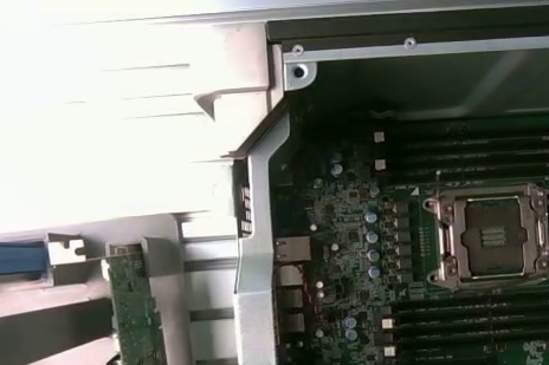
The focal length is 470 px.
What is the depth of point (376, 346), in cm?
35.6
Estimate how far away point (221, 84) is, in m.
0.205
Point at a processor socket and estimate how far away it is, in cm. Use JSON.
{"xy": [492, 230], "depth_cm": 35.4}
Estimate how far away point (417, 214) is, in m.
0.357
